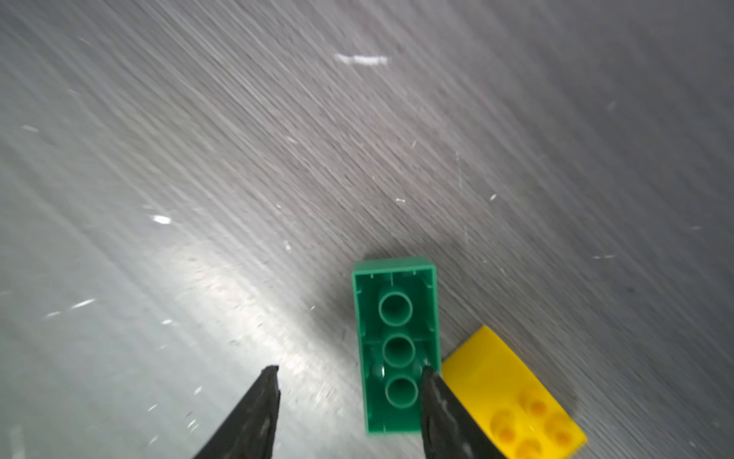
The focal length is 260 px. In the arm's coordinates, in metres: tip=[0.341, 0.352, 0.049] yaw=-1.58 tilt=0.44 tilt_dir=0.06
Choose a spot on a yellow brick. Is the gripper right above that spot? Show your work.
Yellow brick: at (495, 386)
Spot straight below the gripper: (357, 364)
Error right in the image: about 0.059 m
Error up in the image: about -0.010 m
Image right, in the arm's axes = (cos(yaw), sin(yaw)) = (cos(-1.58), sin(-1.58)) = (-0.009, -1.000)
Image up, in the arm's axes = (-sin(yaw), cos(yaw)) = (1.000, -0.009)
Move = error right * image right + error up * image up = 0.059 * (-0.009, -1.000) + (-0.010) * (1.000, -0.009) = (-0.011, -0.059) m
New position = tip + move = (0.341, 0.352) + (-0.011, -0.059) = (0.330, 0.293) m
Distance to move = sqrt((-0.011)^2 + (-0.059)^2) = 0.060 m
Lined up (within 0.02 m)? 0.060 >= 0.02, so no
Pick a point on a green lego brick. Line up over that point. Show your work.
Green lego brick: at (396, 295)
Spot straight below the gripper: (357, 364)
Error right in the image: about 0.016 m
Error up in the image: about 0.025 m
Image right, in the arm's axes = (cos(yaw), sin(yaw)) = (cos(-1.58), sin(-1.58)) = (-0.009, -1.000)
Image up, in the arm's axes = (-sin(yaw), cos(yaw)) = (1.000, -0.009)
Move = error right * image right + error up * image up = 0.016 * (-0.009, -1.000) + 0.025 * (1.000, -0.009) = (0.025, -0.016) m
New position = tip + move = (0.341, 0.352) + (0.025, -0.016) = (0.366, 0.336) m
Distance to move = sqrt(0.025^2 + (-0.016)^2) = 0.030 m
Lined up before the move (within 0.02 m)? 0.030 >= 0.02, so no
